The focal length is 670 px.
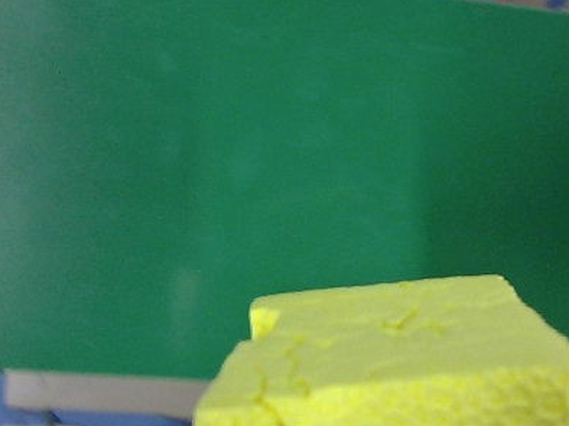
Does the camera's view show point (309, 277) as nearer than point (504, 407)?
No

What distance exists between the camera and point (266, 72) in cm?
23.9

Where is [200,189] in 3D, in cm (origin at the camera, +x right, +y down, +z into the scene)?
(-3.0, -0.8, 24.4)

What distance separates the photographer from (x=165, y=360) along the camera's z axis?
0.248 meters

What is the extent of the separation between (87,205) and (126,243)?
1.9 centimetres

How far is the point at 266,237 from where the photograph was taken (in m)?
0.246

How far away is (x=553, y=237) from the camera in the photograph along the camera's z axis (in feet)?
0.804

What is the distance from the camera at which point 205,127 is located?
0.241 metres

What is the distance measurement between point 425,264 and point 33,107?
0.490 feet

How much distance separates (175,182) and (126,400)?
5.26 inches

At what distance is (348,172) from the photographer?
24.4 cm

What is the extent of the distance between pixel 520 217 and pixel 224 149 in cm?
11.2

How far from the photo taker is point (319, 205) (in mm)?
246

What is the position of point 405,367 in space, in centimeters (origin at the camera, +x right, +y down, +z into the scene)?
(2.0, 2.6, 11.0)

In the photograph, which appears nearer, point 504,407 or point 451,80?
point 504,407

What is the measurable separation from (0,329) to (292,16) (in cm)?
15.1

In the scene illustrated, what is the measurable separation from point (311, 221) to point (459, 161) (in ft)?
0.194

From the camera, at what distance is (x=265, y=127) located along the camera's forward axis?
9.53 inches

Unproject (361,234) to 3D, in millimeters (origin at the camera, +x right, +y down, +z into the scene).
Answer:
(29, 8, 247)

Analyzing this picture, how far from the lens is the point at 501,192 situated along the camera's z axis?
24.3 cm
